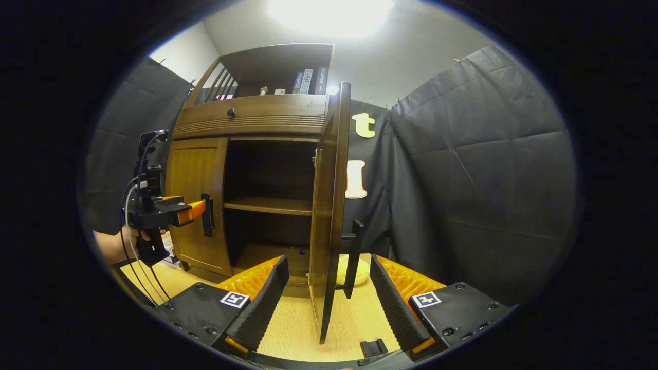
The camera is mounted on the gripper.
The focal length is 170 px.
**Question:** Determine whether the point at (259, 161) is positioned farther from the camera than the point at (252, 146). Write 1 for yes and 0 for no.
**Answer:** 1

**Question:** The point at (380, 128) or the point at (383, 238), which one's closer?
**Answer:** The point at (383, 238)

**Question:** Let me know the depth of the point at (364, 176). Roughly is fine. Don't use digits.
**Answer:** One hundred twenty centimetres

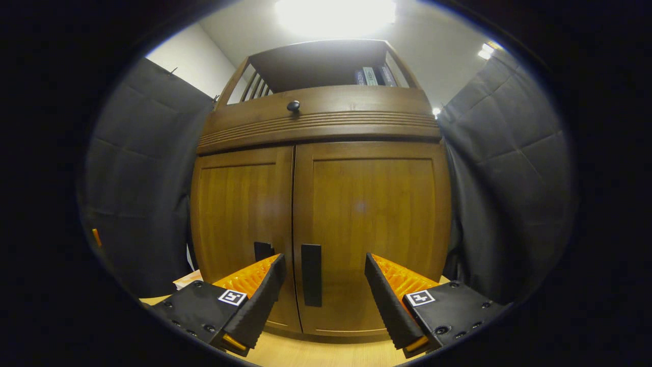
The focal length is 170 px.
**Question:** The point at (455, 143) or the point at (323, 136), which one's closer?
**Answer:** The point at (323, 136)

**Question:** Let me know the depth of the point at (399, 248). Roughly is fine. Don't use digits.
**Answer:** Twenty-seven centimetres

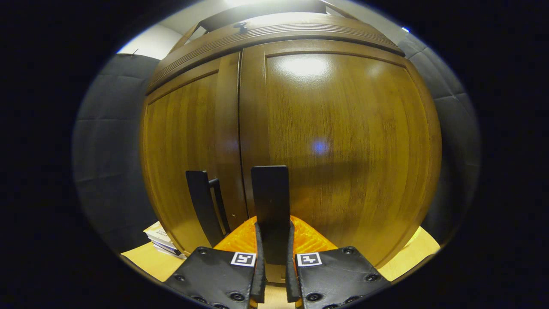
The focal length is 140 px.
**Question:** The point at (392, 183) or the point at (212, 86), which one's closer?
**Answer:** The point at (392, 183)

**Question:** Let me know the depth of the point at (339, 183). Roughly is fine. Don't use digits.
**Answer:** Seventeen centimetres

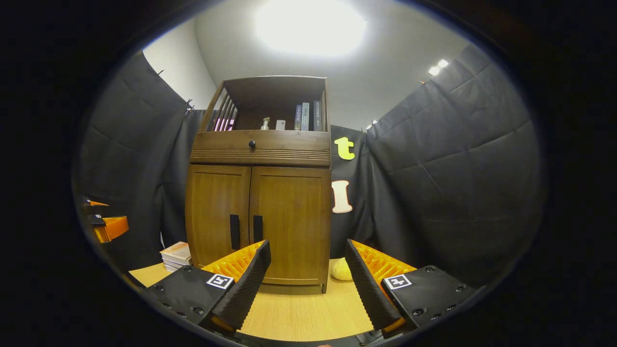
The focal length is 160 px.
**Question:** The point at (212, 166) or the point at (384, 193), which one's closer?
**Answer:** The point at (212, 166)

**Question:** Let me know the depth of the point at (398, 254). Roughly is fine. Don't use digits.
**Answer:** Seventy-nine centimetres

